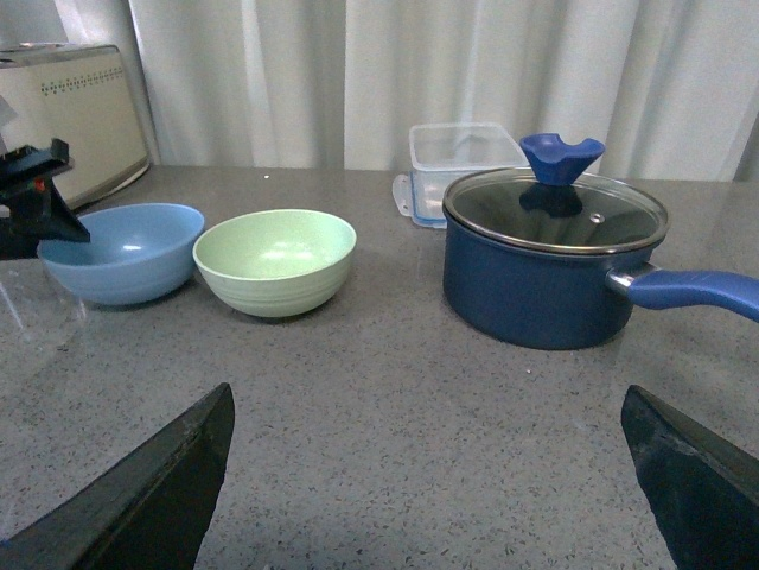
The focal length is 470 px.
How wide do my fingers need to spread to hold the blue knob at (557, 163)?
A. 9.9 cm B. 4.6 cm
B.
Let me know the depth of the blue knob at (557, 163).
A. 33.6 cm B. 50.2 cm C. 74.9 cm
A.
